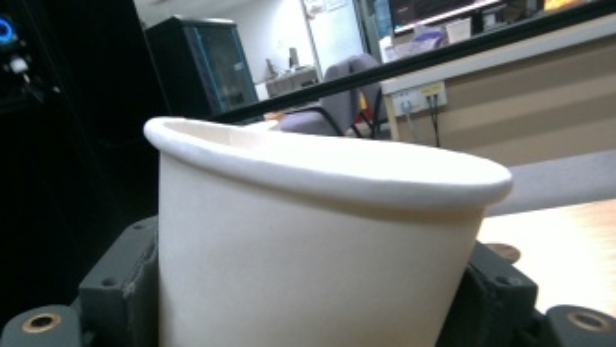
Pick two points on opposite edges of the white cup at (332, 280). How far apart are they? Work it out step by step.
Actual size ≈ 5.2 cm
Edge pixels: (161, 280), (458, 280)
Size in pixels = 458 - 161 = 297 px
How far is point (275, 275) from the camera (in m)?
0.059
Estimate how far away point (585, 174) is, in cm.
189.1
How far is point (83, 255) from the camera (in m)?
1.438
